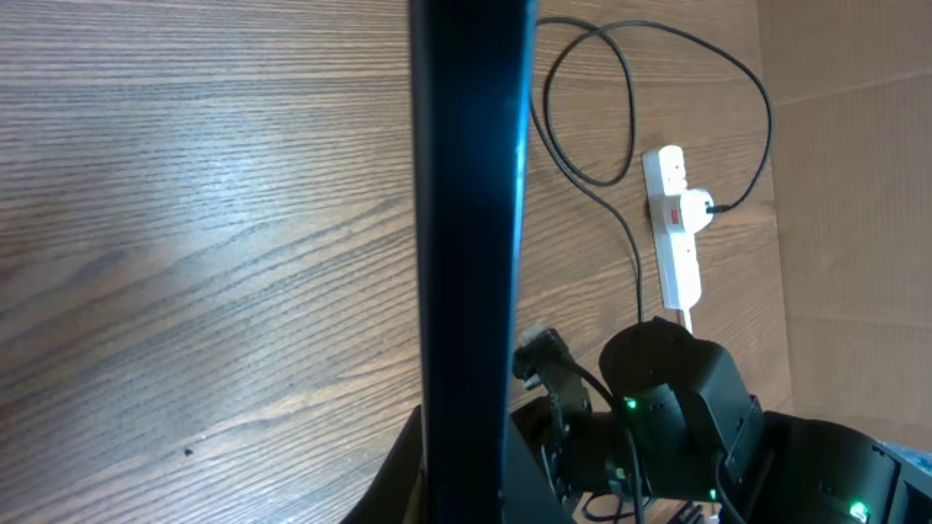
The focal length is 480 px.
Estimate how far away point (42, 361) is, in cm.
24.7
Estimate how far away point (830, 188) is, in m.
0.76
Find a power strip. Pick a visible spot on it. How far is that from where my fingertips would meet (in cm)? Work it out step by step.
Where the fingertips would meet: pixel (462, 430), depth ~ 9.5 cm
Power strip: pixel (680, 204), depth ~ 54.5 cm
Forward = object depth - fingertip depth = 54.5 - 9.5 = 45.0 cm
Right of the fingertips ~ 24.7 cm
Down from the fingertips ~ -10.1 cm
Total distance = sqrt(forward**2 + right**2 + down**2) = sqrt(45.0**2 + 24.7**2 + (-10.1)**2) = 52.3 cm
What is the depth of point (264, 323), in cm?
31.5
